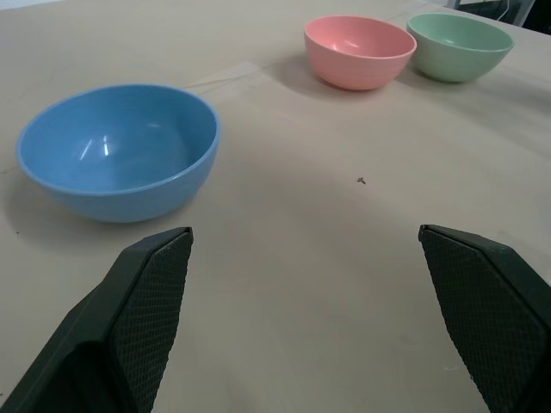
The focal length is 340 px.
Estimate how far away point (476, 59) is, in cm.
39.1
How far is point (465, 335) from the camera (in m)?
0.079
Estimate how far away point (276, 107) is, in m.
0.371
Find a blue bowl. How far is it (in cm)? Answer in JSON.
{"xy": [120, 147], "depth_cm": 28.7}
